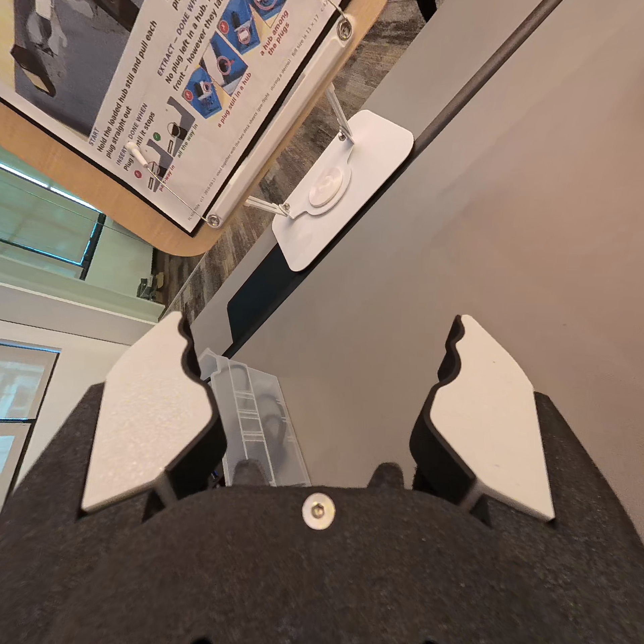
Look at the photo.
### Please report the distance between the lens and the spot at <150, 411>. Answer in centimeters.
7.2 cm

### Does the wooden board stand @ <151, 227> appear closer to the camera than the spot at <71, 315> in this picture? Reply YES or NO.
YES

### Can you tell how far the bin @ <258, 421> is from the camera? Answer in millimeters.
273 mm

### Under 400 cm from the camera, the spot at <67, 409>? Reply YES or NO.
YES

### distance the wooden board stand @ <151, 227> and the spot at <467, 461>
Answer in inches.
13.6 in

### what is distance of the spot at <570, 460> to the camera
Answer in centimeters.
6.2 cm

